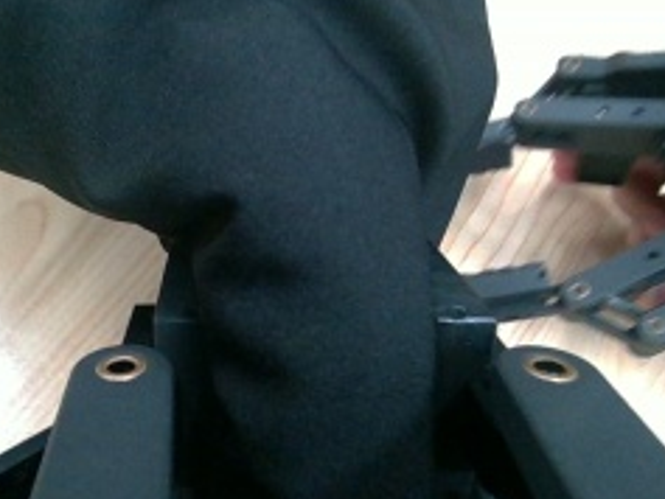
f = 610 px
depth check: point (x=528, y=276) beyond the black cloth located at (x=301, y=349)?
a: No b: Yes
b
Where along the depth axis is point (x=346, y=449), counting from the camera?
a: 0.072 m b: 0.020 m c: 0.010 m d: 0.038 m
a
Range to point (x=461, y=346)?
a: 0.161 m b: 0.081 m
b
